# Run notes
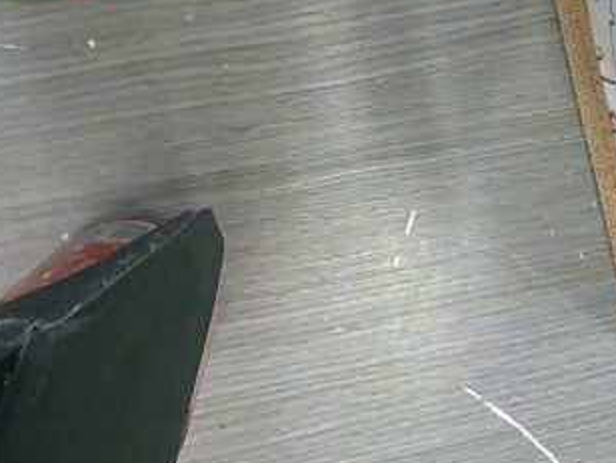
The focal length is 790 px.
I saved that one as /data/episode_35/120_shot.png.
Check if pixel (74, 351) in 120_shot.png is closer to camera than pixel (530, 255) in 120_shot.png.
Yep.
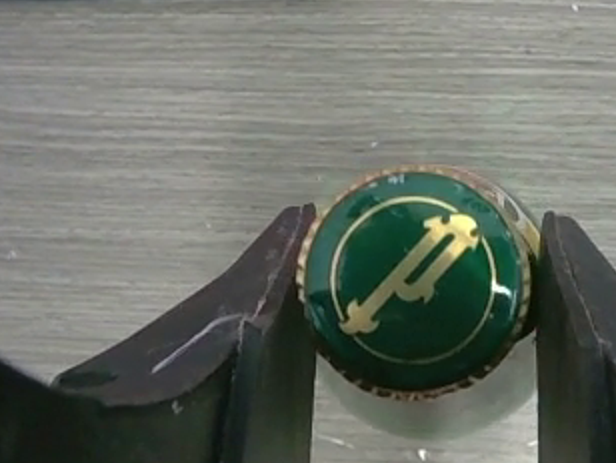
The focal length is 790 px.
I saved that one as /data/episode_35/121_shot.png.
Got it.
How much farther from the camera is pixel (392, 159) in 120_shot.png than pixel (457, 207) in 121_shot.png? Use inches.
7.5 inches.
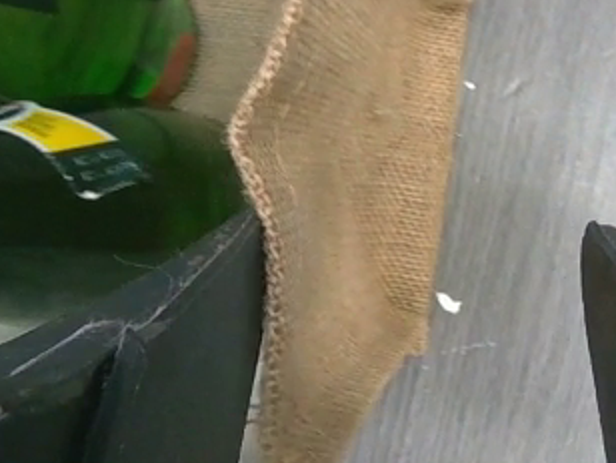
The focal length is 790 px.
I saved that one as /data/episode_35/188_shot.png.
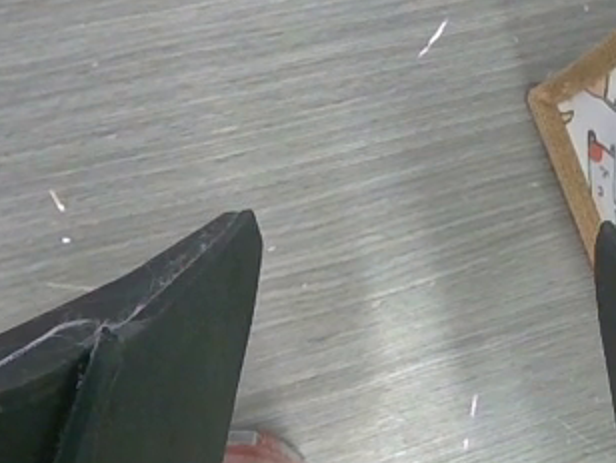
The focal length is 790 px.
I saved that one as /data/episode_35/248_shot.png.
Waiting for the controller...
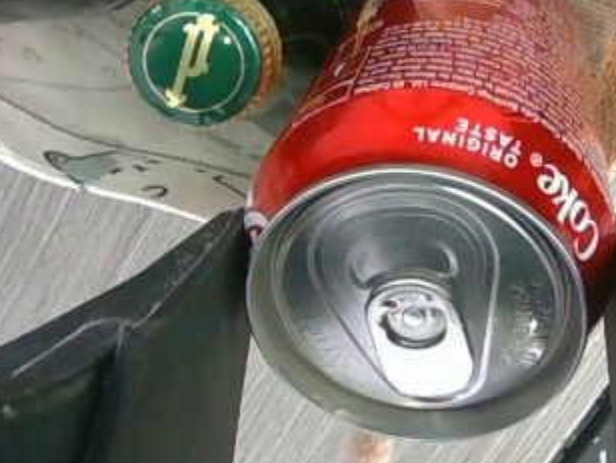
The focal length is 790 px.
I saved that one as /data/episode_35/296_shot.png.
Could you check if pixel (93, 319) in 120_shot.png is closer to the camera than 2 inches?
Nope.
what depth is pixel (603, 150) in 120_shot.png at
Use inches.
11.9 inches.
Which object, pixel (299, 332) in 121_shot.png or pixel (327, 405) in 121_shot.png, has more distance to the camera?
Pixel (327, 405) in 121_shot.png.
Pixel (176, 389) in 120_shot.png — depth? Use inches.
5.4 inches.
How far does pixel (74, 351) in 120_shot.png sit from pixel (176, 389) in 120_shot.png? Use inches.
1.6 inches.
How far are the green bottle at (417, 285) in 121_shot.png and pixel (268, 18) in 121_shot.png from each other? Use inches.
7.9 inches.
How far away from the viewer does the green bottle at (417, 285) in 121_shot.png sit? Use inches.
4.5 inches.
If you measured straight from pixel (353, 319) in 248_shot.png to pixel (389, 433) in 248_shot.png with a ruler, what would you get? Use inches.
2.1 inches.
